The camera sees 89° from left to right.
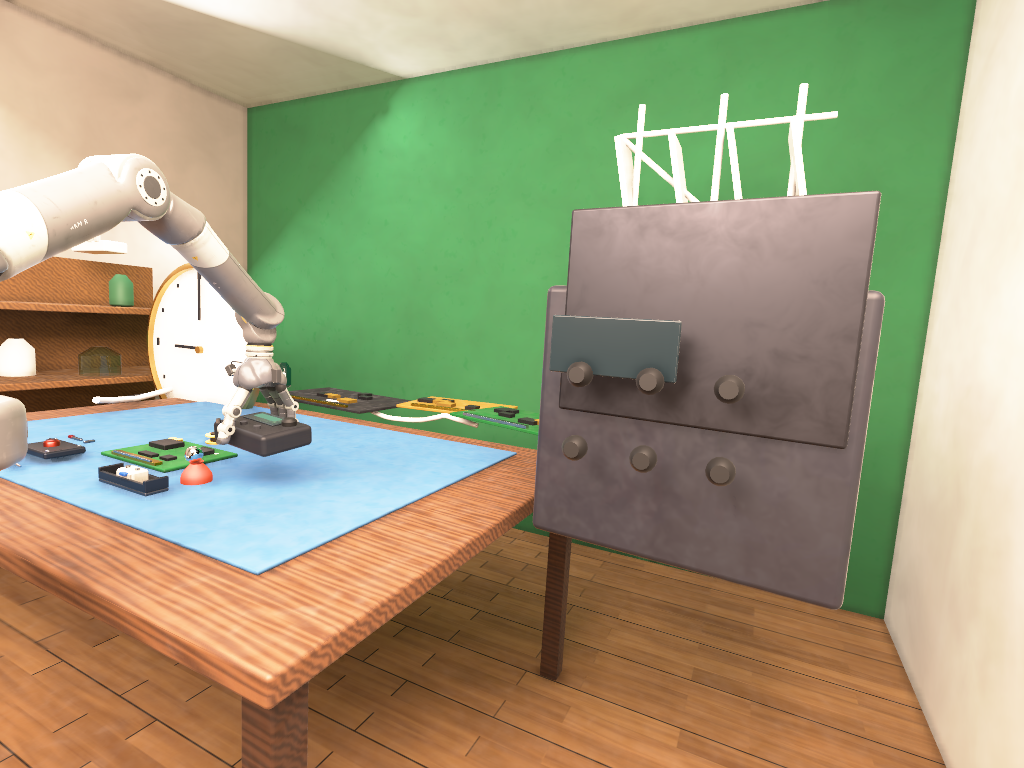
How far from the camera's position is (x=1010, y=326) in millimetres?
1367

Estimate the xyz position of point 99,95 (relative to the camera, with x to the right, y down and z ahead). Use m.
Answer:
(-2.269, -1.587, 2.849)

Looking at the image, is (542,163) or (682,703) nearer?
(682,703)

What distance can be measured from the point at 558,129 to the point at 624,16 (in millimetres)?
550

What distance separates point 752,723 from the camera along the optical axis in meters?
1.571

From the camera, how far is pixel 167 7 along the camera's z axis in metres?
2.452

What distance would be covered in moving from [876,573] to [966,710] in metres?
0.912

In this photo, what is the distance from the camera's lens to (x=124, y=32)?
270.4cm

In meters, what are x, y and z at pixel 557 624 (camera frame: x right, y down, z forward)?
(0.148, 0.783, 1.686)

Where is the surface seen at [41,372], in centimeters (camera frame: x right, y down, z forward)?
(-217.5, -5.3, 239.4)

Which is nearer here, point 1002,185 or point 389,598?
point 389,598

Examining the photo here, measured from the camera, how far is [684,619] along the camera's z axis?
83.50 inches

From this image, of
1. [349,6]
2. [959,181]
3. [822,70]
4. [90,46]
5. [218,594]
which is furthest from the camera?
[90,46]

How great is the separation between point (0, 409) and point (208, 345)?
1791 millimetres

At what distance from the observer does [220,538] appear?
92.8 cm

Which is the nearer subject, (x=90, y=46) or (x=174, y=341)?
(x=174, y=341)

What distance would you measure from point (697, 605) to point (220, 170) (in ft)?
12.732

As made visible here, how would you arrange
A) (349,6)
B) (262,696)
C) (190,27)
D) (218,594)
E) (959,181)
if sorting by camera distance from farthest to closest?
(190,27)
(349,6)
(959,181)
(218,594)
(262,696)

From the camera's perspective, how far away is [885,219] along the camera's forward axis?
2.098 m

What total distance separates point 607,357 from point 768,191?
1.874 meters

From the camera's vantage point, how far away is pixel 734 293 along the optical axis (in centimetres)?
84.1

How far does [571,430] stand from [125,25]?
10.702ft

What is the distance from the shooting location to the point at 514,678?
5.605 ft
